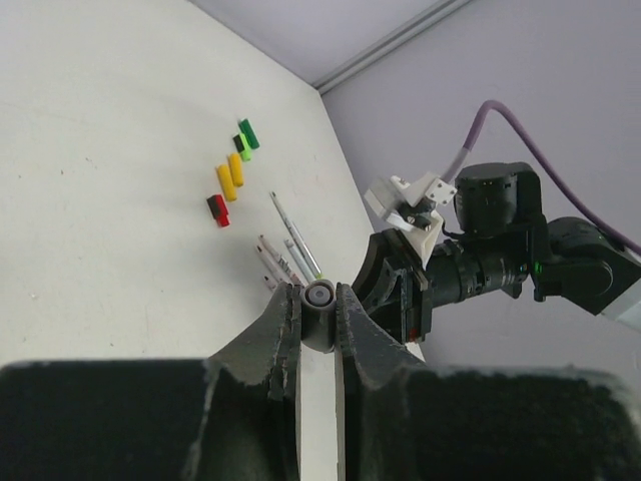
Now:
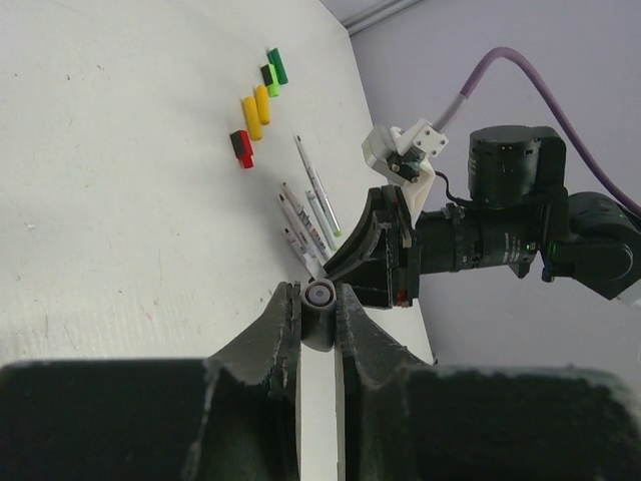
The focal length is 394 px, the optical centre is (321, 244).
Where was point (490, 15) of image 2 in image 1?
[443, 64]
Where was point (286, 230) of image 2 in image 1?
[266, 278]
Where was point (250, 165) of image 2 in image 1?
[227, 224]
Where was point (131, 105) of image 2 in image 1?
[116, 186]
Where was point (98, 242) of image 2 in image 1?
[91, 303]
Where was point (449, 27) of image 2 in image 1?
[408, 78]
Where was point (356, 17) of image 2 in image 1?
[325, 78]
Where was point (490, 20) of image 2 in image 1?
[443, 69]
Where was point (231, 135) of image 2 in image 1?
[208, 200]
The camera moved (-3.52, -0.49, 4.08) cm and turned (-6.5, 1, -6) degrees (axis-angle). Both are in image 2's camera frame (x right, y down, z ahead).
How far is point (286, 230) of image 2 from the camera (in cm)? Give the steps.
In image 1: (266, 278)
Lens distortion: small
Without the rotation = (266, 278) rotated by (6.5, -1, 6) degrees = (258, 227)
Parallax in x = 258 - 286 = -28 px
Pixels from centre = 258 - 321 = -63 px
Depth = (focal length × move right - pixels from centre × move ahead) / parallax = (394 × (-3.52) - (-63) × 4.08) / (-28) = (-1386.88 - (-257.04)) / (-28) = -1129.84 / (-28) = 40.4 cm
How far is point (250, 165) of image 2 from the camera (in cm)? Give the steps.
In image 1: (227, 224)
Lens distortion: small
Without the rotation = (227, 224) rotated by (6.5, -1, 6) degrees = (223, 168)
Parallax in x = 223 - 250 = -27 px
Pixels from centre = 223 - 321 = -98 px
Depth = (focal length × move right - pixels from centre × move ahead) / parallax = (394 × (-3.52) - (-98) × 4.08) / (-27) = (-1386.88 - (-399.84)) / (-27) = -987.04 / (-27) = 36.6 cm
